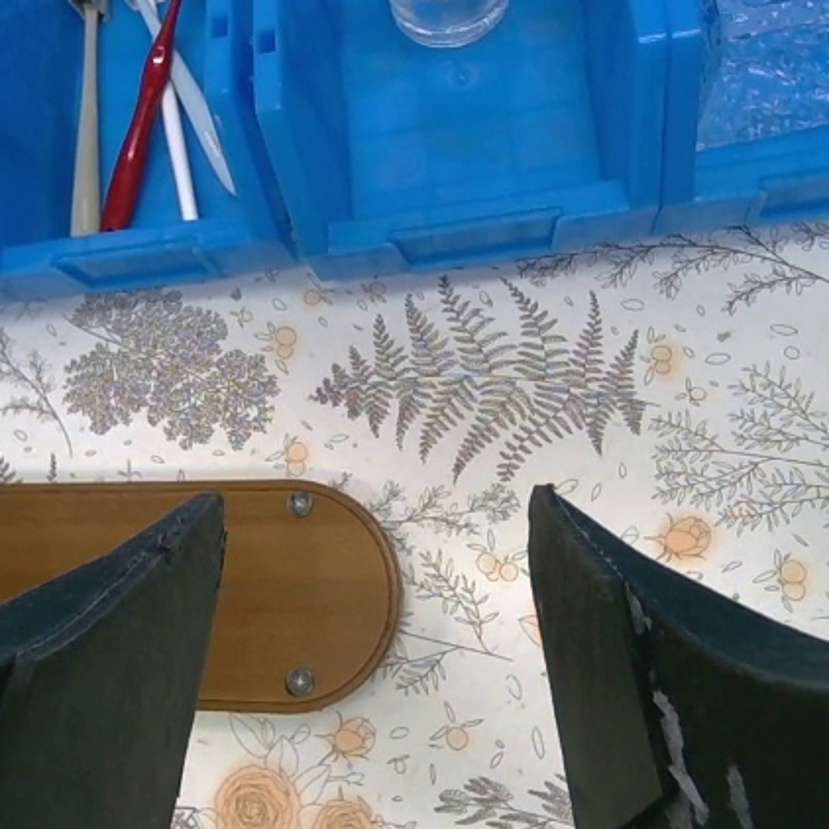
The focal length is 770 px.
Operator: Please say if the red toothbrush at (120, 203) is on the left or right of the tool. Format: JSON
Robot: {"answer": "left"}
Operator: Measured only along the gripper's pointing direction, how far away from the fingertips is the red toothbrush at (120, 203), in cm? Format: JSON
Robot: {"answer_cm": 26.8}
